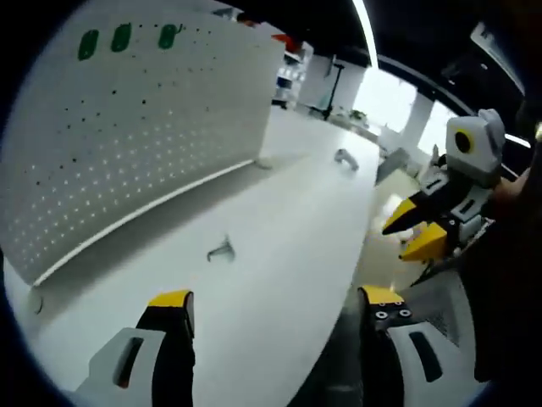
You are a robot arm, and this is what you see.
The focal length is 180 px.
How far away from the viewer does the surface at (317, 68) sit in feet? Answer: Looks like 12.6 feet.
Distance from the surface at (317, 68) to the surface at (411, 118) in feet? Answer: Around 10.3 feet.
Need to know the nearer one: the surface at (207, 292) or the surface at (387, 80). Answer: It looks like the surface at (207, 292) is nearer.
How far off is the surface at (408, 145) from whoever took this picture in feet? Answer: It's roughly 13.5 feet from the lens.
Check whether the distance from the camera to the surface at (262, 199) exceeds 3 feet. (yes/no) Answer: no
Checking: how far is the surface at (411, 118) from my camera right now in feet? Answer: Roughly 12.1 feet from the viewpoint.
